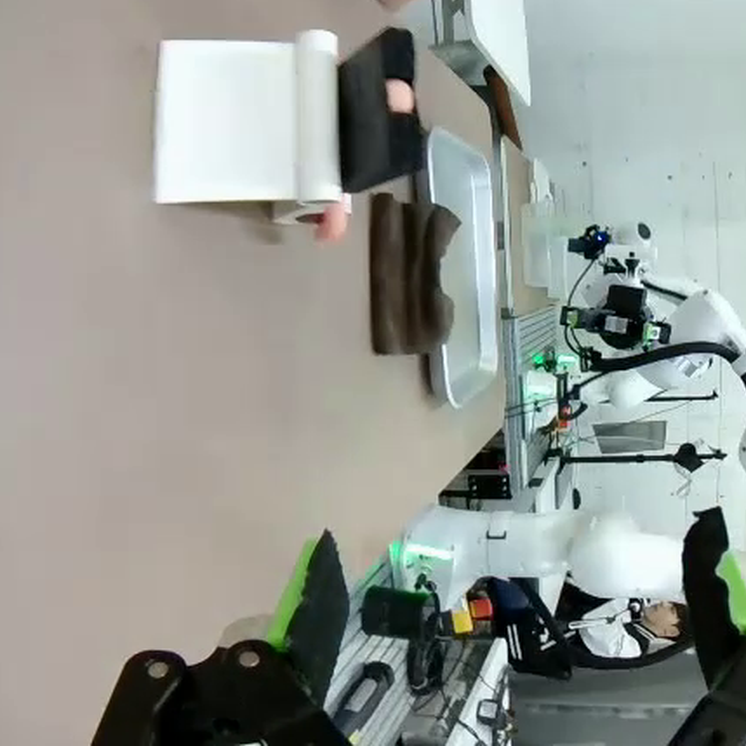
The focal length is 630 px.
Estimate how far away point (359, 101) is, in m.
0.34
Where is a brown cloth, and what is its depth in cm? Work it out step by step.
Location: (411, 233)
Endpoints: (415, 204), (415, 353)
Size in the image = 353 - 204 = 149 px
Real size: about 16.6 cm
Depth = focal length * real size / size in the image = 630 * 16.6 / 149 = 70.2 cm
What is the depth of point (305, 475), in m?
0.49
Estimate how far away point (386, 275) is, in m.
0.63
